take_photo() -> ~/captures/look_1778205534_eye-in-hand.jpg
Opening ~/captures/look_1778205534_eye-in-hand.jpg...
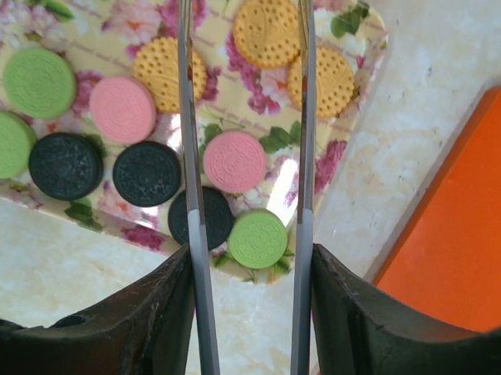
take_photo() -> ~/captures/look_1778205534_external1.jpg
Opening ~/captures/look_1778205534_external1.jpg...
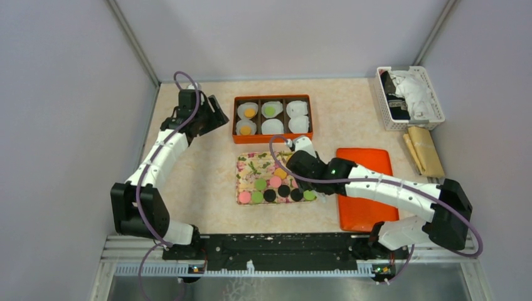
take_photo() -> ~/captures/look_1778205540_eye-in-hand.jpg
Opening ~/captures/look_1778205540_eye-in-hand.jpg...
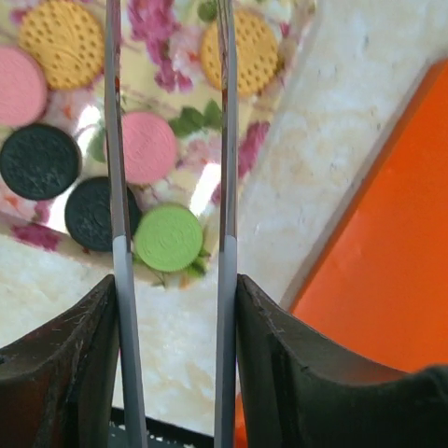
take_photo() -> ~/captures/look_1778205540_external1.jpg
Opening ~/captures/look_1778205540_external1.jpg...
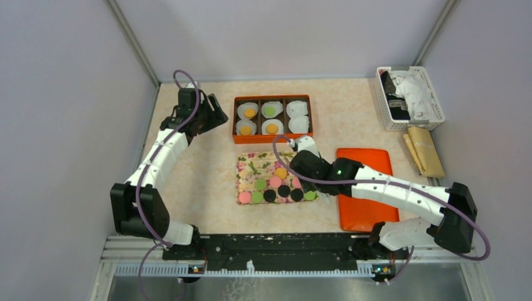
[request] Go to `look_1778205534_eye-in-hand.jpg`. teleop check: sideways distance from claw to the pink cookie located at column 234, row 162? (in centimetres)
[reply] 1.7 cm to the left
